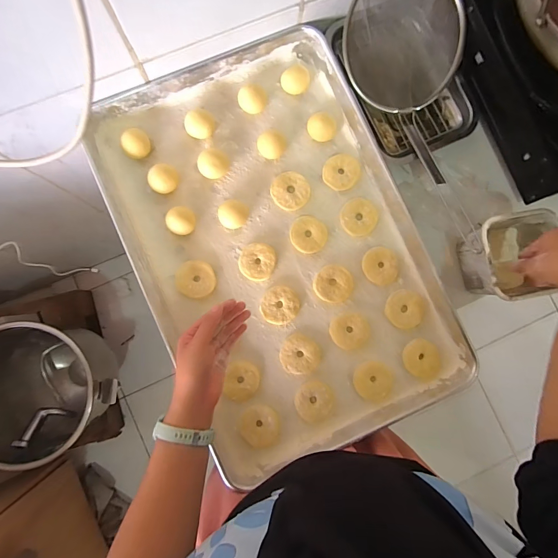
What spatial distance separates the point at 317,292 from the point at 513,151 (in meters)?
0.38

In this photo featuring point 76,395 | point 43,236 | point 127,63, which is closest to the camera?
point 127,63

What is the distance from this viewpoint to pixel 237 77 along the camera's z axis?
0.55 metres

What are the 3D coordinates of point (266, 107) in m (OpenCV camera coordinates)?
(-0.020, -0.278, 0.551)

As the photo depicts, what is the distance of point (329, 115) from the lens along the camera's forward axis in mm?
553

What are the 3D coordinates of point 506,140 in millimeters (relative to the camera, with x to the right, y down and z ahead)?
(364, -221, 543)

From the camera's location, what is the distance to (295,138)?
1.819ft

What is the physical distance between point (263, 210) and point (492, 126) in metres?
0.40

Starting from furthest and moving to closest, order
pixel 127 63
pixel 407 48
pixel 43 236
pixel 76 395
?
pixel 76 395, pixel 43 236, pixel 407 48, pixel 127 63

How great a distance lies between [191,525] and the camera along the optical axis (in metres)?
0.36

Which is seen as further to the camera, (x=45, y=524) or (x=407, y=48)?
(x=45, y=524)

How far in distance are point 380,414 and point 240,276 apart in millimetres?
297

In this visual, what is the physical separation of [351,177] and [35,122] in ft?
1.55

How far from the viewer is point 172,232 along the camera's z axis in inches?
20.28

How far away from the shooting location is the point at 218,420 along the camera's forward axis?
518 millimetres

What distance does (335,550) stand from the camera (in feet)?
0.64

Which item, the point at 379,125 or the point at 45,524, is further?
the point at 45,524

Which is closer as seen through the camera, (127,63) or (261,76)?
(127,63)

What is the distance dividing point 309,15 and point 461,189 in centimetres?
34.9

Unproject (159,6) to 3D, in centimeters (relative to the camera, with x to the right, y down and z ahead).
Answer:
(-14.2, -32.4, 40.2)

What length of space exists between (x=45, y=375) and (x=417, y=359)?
1.08 m

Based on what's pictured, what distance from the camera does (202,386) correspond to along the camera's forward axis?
1.288ft

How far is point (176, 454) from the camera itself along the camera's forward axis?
1.224ft
